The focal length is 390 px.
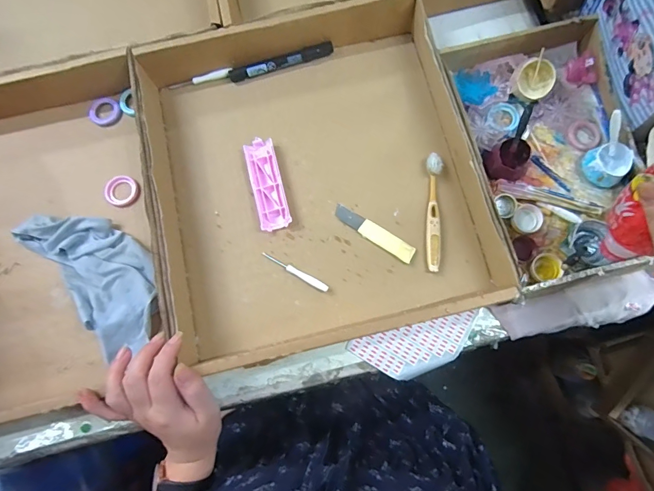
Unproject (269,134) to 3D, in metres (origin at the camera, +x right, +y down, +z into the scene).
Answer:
(-0.069, -0.134, 0.483)

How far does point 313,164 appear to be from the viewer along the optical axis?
47.2cm

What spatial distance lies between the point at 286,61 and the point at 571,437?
1.181 meters

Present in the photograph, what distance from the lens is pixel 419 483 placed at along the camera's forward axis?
1.012ft

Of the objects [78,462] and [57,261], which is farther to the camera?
[78,462]

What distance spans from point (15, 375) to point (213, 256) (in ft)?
0.792

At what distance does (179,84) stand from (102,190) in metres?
0.164

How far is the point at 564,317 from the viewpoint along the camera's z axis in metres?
0.406

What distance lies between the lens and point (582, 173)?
43.7 centimetres

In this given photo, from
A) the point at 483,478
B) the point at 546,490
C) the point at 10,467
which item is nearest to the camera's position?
the point at 483,478

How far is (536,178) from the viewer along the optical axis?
444 millimetres

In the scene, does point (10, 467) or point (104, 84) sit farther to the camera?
point (104, 84)

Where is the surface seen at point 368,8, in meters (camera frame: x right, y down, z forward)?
(0.051, -0.280, 0.466)

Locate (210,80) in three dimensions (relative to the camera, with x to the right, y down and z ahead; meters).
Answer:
(-0.146, -0.208, 0.508)

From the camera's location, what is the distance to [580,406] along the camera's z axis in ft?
2.570

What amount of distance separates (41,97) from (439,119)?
1.582 ft

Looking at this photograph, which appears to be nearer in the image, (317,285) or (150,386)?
(150,386)

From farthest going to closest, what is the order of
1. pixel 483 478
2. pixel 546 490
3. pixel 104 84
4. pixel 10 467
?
pixel 546 490 → pixel 104 84 → pixel 10 467 → pixel 483 478

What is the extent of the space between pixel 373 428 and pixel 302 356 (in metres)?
0.146

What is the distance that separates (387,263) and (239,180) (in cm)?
20.2

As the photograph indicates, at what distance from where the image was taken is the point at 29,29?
55.8cm

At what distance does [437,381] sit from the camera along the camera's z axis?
1.065 metres

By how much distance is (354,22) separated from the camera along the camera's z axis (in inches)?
18.80
